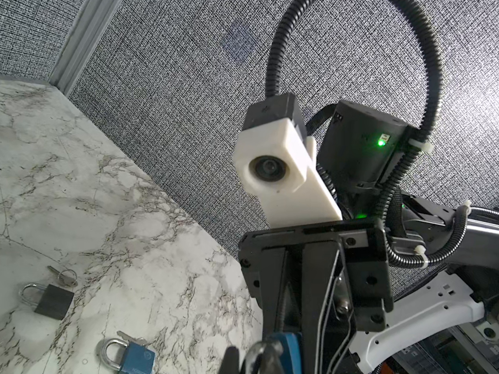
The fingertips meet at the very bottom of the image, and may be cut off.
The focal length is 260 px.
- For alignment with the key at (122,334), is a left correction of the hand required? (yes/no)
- Yes.
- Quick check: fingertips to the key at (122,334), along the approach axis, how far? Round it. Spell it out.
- Seven inches.
